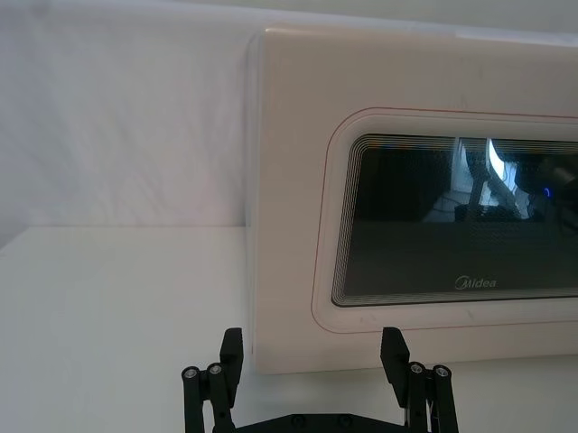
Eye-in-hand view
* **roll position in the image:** not found
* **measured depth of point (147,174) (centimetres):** 50.0
